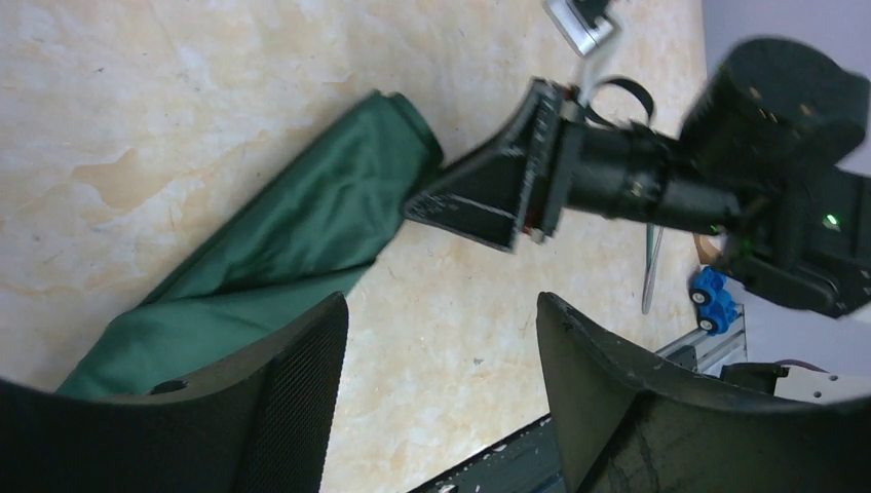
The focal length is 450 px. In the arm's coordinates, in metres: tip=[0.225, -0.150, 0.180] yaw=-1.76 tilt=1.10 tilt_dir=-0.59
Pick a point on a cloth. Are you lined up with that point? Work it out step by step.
Cloth: pixel (298, 245)
Spot straight below the gripper: (290, 296)
Error right in the picture ≈ 0.005 m
Error up in the picture ≈ 0.032 m
Picture right, in the arm's axes = (cos(yaw), sin(yaw)) = (cos(-1.76), sin(-1.76)) = (-0.188, -0.982)
Picture up, in the arm's axes = (-sin(yaw), cos(yaw)) = (0.982, -0.188)
Move = error right · picture right + error up · picture up = 0.005 · (-0.188, -0.982) + 0.032 · (0.982, -0.188) = (0.030, -0.011) m
New position = tip + move = (0.225, -0.150) + (0.030, -0.011) = (0.255, -0.161) m
Length of the move = √(0.030² + (-0.011)²) = 0.032 m
Lined up (within 0.02 m)? 0.032 ≥ 0.02, so no
